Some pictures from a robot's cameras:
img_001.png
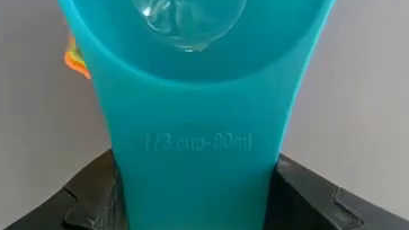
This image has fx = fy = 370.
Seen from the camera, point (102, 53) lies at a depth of 8.2 cm.
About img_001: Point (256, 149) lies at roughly 9.1 cm from the camera.
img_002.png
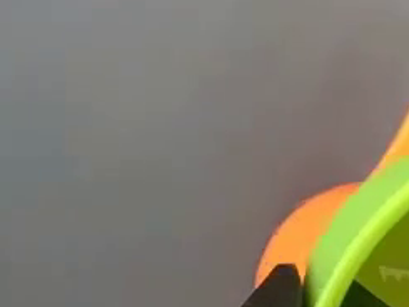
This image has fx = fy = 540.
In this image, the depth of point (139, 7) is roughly 18.3 cm.
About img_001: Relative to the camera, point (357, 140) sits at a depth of 24.6 cm.
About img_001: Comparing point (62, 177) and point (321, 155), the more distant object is point (321, 155).
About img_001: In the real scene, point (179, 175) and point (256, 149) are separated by 2.0 cm, point to point.
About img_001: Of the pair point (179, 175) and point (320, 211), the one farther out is point (179, 175).
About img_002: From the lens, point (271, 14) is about 19.0 cm away.
